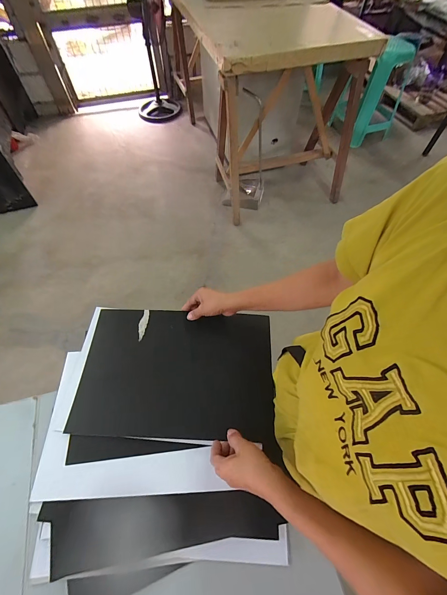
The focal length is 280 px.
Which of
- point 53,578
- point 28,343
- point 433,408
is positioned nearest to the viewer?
point 433,408

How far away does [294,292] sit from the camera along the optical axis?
49.2 centimetres

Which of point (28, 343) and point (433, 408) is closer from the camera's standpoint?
point (433, 408)

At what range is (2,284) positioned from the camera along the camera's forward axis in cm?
156.4

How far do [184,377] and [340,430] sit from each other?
36.3 centimetres

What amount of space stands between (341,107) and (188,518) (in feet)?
8.896

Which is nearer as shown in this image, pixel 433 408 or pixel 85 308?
pixel 433 408

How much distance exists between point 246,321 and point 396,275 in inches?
15.34

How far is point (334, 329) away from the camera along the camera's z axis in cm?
29.1

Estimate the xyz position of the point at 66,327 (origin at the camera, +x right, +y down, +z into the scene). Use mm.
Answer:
(-829, 159, 1468)

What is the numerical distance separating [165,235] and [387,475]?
5.770ft

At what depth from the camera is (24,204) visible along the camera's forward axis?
200.7 centimetres

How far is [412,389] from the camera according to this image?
220 millimetres

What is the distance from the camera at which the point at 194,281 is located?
160.8cm

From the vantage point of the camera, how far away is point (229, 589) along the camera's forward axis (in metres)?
0.458

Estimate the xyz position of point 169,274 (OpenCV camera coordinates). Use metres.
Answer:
(-0.313, -0.134, 1.605)

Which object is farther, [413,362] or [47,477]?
[47,477]

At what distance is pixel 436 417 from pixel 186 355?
1.512 feet

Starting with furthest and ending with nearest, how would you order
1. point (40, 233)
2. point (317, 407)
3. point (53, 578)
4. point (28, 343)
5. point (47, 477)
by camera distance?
point (40, 233) > point (28, 343) > point (47, 477) > point (53, 578) > point (317, 407)

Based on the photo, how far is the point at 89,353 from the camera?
0.560 metres

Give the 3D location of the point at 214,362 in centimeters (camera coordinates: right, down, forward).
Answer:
(-1.9, 14.0, 59.7)

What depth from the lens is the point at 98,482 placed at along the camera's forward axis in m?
0.465

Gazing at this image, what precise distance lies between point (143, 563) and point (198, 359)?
0.333 m
